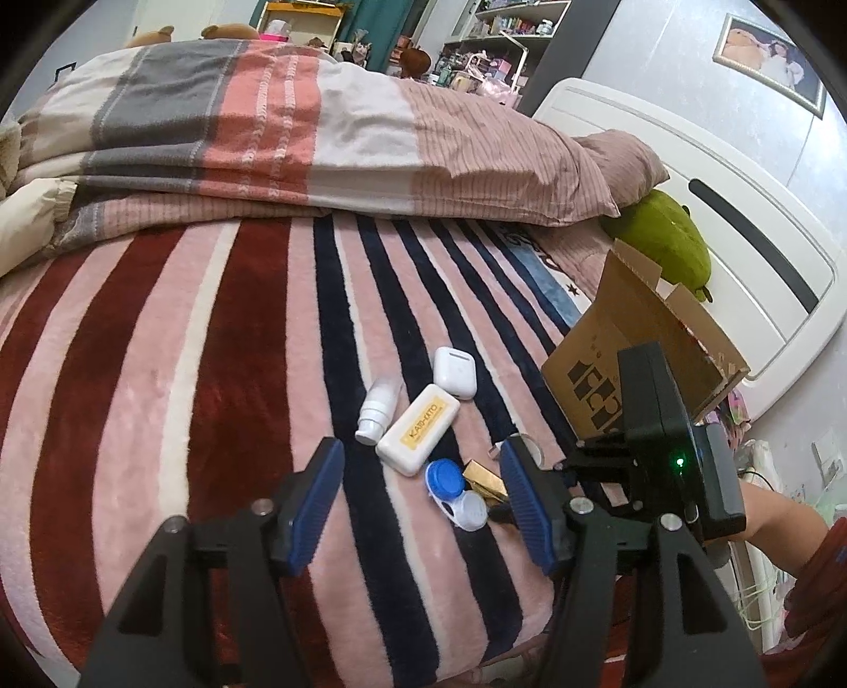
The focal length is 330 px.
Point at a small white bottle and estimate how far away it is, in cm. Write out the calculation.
Position in the image: (376, 413)
Edge pixels: (361, 406), (393, 416)
Span in pixels = √((393 - 361)² + (416 - 406)²) = 34 px
Real span ≈ 2.5 cm
Depth = focal length · real span / span in pixels = 330 · 2.5 / 34 = 24.3 cm
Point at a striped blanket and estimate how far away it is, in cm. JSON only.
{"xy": [211, 370], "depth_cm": 21.7}
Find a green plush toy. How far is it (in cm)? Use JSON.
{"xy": [667, 244], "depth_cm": 58.5}
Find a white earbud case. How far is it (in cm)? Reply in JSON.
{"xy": [454, 370], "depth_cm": 30.0}
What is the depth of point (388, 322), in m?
0.332
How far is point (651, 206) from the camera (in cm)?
59.8
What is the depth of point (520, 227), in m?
0.704
